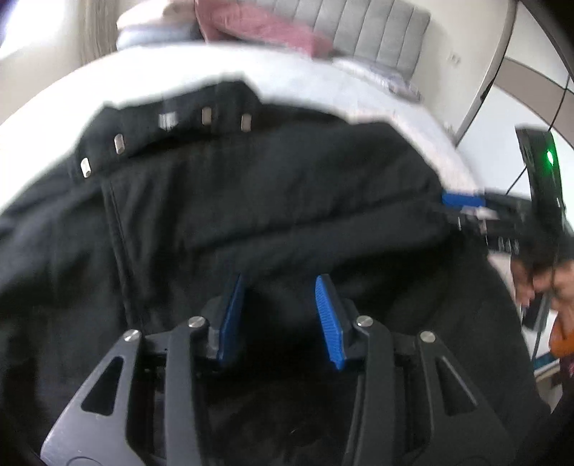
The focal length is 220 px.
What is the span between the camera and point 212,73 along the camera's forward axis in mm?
438

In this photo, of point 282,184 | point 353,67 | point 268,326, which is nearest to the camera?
point 268,326

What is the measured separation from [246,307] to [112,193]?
12.0 centimetres

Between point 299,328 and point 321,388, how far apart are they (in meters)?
0.044

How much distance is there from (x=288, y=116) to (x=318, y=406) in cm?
29.7

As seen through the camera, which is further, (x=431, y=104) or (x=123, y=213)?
(x=431, y=104)

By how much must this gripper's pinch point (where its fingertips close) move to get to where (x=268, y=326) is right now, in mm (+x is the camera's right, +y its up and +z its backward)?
(-6, -19, 18)

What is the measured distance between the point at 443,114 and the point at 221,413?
73.92 inches

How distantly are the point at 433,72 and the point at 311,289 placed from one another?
1.713 metres

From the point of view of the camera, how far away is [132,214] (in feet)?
0.388

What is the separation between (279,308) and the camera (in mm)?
119

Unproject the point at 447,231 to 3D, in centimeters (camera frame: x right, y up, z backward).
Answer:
(15.5, -0.3, -16.3)

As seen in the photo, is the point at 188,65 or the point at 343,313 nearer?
the point at 343,313

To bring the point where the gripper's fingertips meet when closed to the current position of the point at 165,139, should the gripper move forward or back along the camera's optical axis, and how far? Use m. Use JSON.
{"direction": "forward", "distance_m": 0.055}

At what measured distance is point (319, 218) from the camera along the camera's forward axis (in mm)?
152

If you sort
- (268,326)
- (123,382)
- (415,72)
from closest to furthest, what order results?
(123,382)
(268,326)
(415,72)

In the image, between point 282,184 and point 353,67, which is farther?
point 353,67

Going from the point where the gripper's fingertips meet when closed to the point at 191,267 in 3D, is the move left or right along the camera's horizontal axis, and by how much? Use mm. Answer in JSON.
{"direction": "left", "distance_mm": 52}

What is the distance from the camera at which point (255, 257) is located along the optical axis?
12.8 centimetres

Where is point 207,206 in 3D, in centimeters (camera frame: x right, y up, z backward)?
(-4.6, 1.4, -13.7)

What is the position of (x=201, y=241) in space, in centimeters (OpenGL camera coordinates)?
(-4.7, -0.8, -12.6)

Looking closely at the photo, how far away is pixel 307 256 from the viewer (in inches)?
5.28

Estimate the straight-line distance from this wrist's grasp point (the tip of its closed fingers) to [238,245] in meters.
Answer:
0.035

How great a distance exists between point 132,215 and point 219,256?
0.064 metres

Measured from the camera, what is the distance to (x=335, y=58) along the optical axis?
2.778ft

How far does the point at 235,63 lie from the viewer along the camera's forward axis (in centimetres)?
52.6

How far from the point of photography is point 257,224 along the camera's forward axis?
13.7 centimetres
